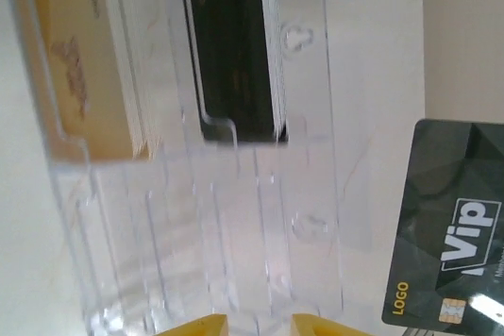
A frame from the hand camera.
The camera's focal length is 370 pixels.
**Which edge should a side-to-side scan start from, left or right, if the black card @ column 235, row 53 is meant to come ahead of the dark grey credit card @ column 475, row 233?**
left

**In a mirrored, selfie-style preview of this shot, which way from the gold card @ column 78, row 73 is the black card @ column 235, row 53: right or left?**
left

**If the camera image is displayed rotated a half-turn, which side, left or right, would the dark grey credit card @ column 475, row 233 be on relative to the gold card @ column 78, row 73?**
left

